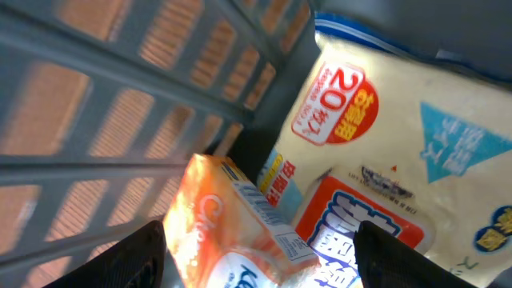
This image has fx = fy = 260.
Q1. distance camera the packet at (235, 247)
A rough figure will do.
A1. 0.10 m

